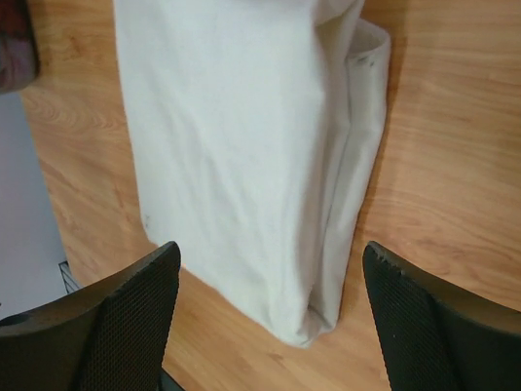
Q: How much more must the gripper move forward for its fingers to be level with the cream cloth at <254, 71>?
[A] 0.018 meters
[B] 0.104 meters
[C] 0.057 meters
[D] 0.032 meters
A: B
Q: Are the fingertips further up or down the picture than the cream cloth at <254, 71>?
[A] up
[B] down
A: B
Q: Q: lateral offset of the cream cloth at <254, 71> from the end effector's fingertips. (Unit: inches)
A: Left: 0.4 inches
